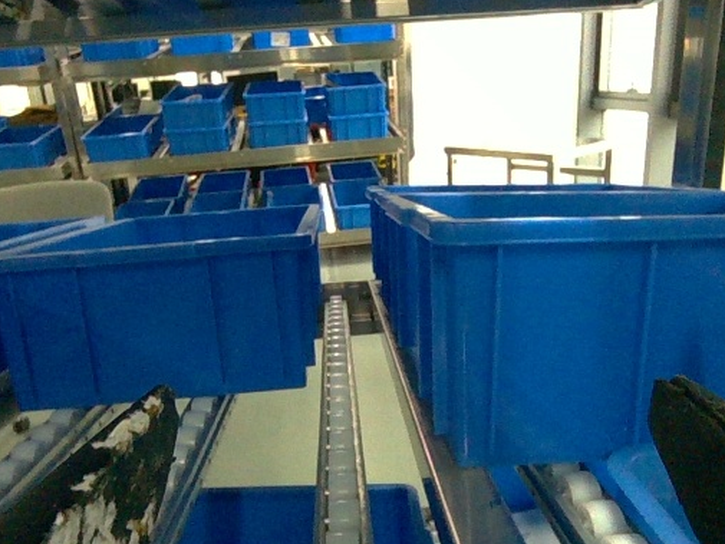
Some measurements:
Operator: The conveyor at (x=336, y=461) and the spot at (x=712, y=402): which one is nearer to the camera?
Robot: the spot at (x=712, y=402)
